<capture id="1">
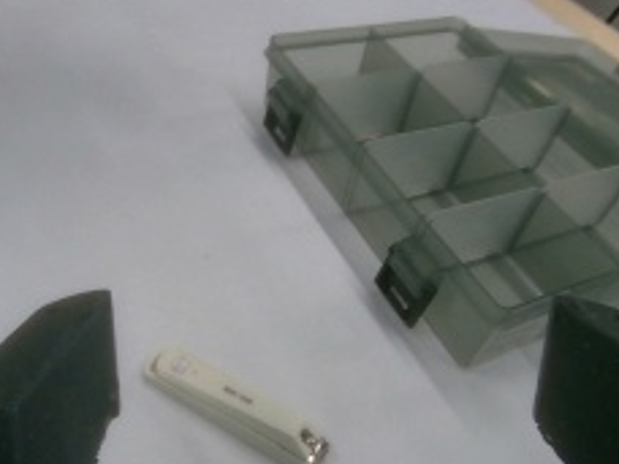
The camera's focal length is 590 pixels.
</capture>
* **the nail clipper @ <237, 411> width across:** 0.6 in
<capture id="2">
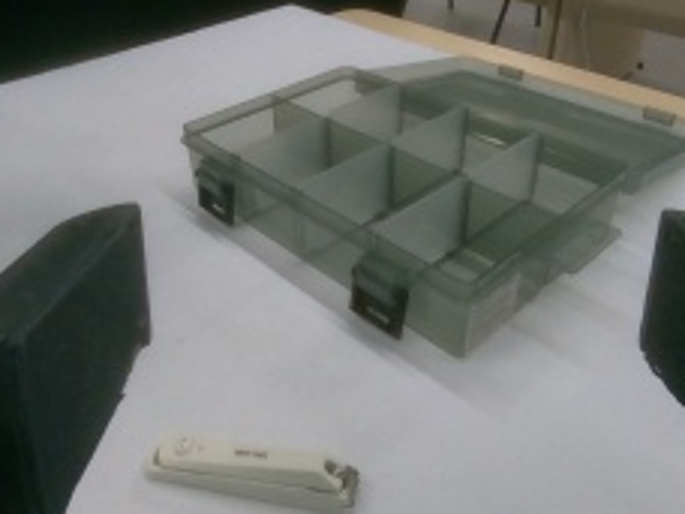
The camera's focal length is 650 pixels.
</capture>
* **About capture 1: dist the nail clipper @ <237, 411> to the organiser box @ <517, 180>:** 6.4 in
